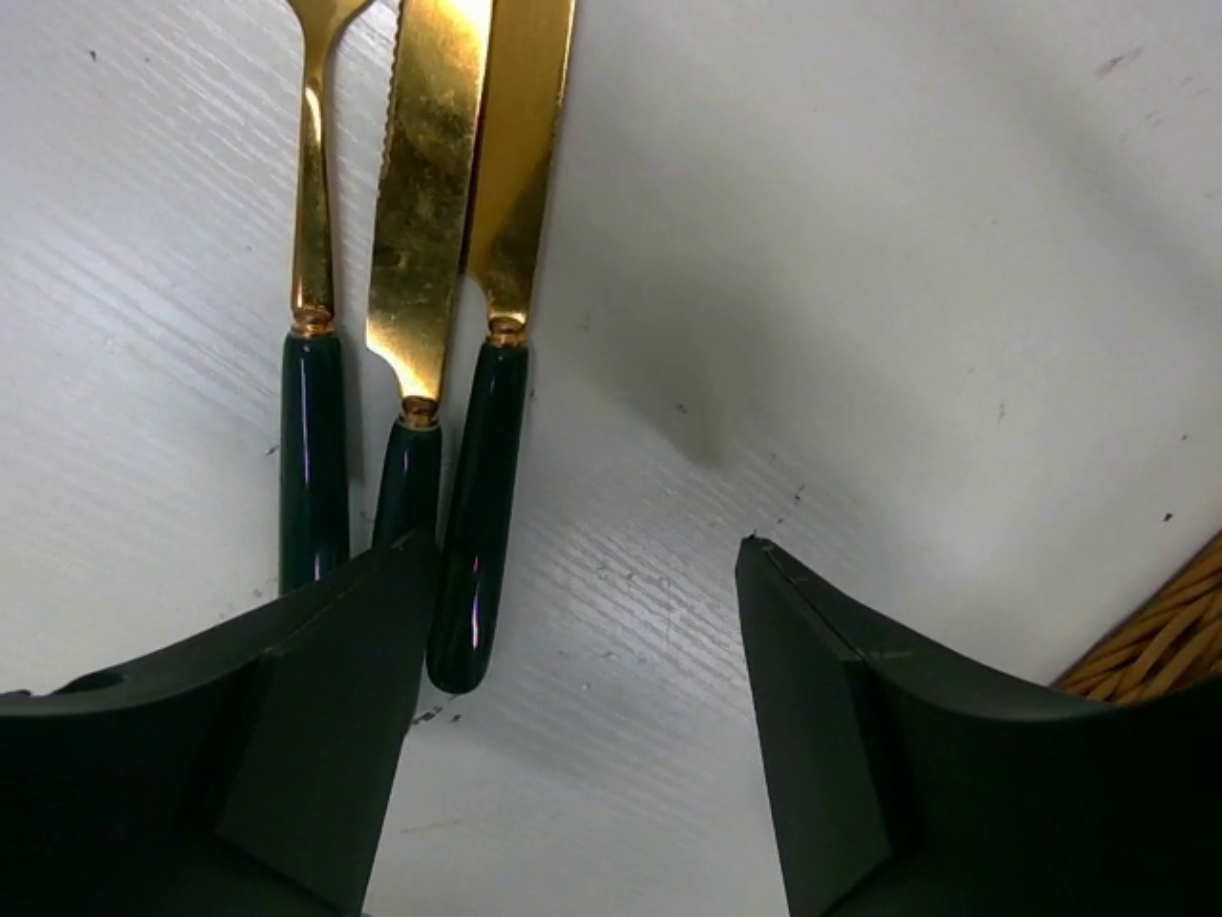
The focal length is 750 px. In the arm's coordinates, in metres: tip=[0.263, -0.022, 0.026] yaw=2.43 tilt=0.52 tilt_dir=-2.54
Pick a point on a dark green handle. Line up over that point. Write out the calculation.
Dark green handle: at (478, 533)
Going straight down, the gripper lands at: (573, 515)
Error right in the image ≈ -0.020 m
Error up in the image ≈ 0.000 m
Image right, in the arm's axes = (cos(yaw), sin(yaw)) = (cos(2.43), sin(2.43)) = (-0.757, 0.653)
Image up, in the arm's axes = (-sin(yaw), cos(yaw)) = (-0.653, -0.757)
Move = error right * image right + error up * image up = -0.020 * (-0.757, 0.653) + 0.000 * (-0.653, -0.757) = (0.015, -0.013) m
New position = tip + move = (0.263, -0.022) + (0.015, -0.013) = (0.278, -0.035) m
Length of the move = sqrt(0.015^2 + (-0.013)^2) = 0.01985 m
Lined up to begin with (within 0.02 m)? 0.01985 < 0.02, so yes
